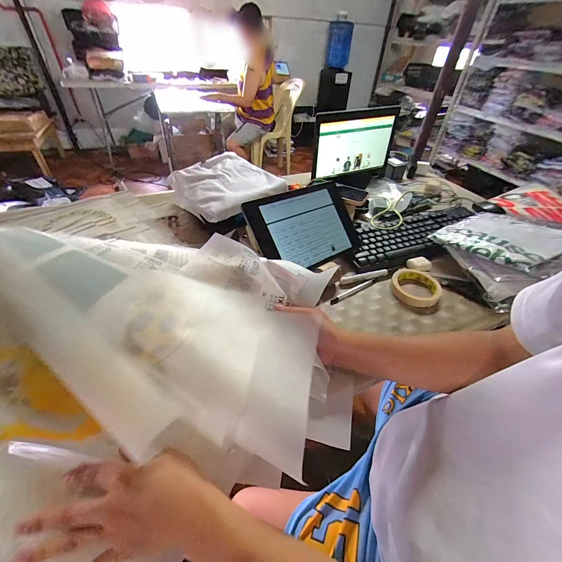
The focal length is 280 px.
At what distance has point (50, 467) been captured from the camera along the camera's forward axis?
0.992 feet

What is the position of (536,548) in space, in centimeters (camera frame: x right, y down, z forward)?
(17.8, 18.6, 19.3)

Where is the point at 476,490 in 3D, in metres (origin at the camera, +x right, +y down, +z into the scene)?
(0.188, 0.202, 0.266)

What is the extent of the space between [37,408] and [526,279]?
811mm

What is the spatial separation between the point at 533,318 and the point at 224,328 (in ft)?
1.175

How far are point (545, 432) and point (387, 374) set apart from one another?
0.596 ft

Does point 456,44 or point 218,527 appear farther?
point 456,44

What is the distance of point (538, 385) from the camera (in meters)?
0.234

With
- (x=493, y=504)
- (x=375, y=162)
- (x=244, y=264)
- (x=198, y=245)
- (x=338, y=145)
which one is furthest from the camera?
(x=375, y=162)

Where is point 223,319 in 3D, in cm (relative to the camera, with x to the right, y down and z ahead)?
(-7.8, 5.3, 37.9)

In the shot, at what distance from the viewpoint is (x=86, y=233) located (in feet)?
2.151

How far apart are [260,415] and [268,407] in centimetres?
1.2

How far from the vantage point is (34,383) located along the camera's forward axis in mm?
370

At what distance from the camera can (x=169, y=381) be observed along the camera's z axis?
0.318 m

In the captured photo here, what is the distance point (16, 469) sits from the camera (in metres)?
0.300

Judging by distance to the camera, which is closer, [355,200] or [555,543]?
[555,543]

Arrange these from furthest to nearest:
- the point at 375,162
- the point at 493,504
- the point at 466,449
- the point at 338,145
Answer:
the point at 375,162 → the point at 338,145 → the point at 466,449 → the point at 493,504

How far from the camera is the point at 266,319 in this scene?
1.289 ft

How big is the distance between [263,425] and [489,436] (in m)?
0.228

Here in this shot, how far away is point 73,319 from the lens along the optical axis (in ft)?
1.203

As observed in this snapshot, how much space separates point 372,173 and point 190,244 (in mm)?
702

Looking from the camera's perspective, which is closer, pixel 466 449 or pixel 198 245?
pixel 466 449

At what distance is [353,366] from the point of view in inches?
15.73
